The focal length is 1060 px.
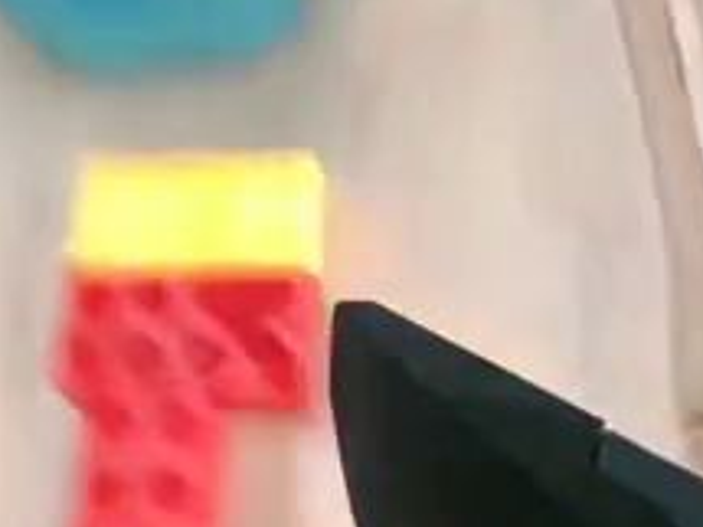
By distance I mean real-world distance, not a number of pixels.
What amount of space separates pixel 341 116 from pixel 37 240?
9.5cm

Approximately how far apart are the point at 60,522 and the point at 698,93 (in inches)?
7.78

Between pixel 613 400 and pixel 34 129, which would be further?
pixel 34 129

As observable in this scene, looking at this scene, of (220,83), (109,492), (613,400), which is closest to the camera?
(109,492)

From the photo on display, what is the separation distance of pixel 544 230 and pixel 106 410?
0.392 feet

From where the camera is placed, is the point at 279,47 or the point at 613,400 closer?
the point at 613,400

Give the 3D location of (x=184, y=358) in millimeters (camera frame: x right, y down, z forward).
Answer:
(-41, 23, 261)

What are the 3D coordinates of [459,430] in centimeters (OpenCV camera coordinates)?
(0.8, 1.2, 8.6)

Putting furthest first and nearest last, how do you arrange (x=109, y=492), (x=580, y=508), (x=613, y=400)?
(x=613, y=400)
(x=109, y=492)
(x=580, y=508)

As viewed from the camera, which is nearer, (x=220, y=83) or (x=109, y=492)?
(x=109, y=492)

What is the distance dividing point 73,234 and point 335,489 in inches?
3.60

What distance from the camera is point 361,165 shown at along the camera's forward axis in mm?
300

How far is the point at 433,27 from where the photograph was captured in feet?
1.040

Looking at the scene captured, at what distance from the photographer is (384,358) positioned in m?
0.097

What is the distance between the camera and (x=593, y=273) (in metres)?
0.280

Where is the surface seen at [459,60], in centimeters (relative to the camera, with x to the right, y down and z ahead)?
(2.9, -5.8, 31.1)

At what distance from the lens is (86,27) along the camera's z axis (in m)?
0.295

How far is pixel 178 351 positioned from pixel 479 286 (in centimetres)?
7.7

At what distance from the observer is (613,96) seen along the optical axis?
301mm

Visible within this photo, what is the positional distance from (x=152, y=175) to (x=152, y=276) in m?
0.030

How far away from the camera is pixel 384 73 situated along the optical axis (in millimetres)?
312

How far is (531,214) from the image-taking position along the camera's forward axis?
0.289 m

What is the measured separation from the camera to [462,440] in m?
0.086
